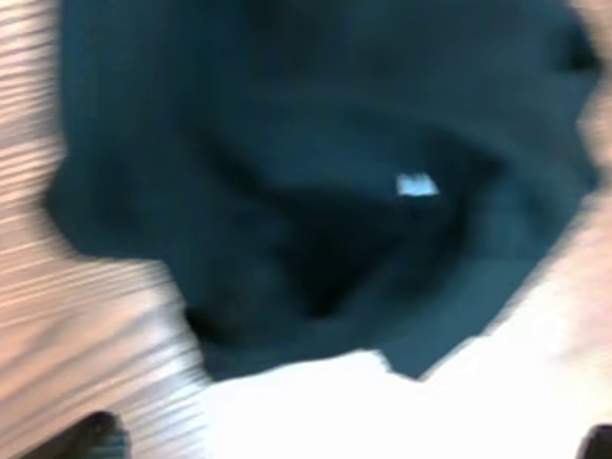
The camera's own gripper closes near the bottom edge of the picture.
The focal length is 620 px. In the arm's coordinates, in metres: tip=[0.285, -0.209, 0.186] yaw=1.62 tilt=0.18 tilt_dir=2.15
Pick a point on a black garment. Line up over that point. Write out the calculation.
Black garment: at (331, 65)
Going straight down, the gripper lands at: (293, 168)
Offset right in the image: about 0.016 m
Offset up in the image: about 0.040 m
Image right, in the arm's axes = (cos(yaw), sin(yaw)) = (cos(1.62), sin(1.62)) = (-0.049, 0.999)
Image up, in the arm's axes = (-sin(yaw), cos(yaw)) = (-0.999, -0.049)
Move = offset right * image right + offset up * image up = 0.016 * (-0.049, 0.999) + 0.040 * (-0.999, -0.049) = (-0.041, 0.014) m
Goal = tip + move = (0.285, -0.209) + (-0.041, 0.014) = (0.244, -0.195) m
Distance to move = sqrt((-0.041)^2 + 0.014^2) = 0.043 m
Already lined up (within 0.02 m)? 0.043 >= 0.02, so no
